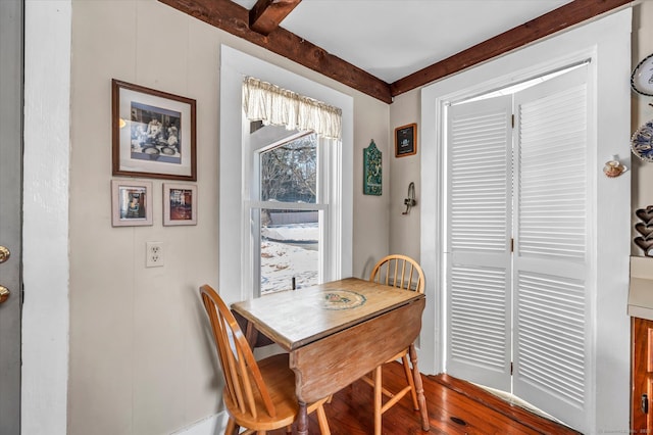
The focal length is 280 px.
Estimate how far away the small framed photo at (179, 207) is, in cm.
140.5
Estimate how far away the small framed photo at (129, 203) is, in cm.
127.3
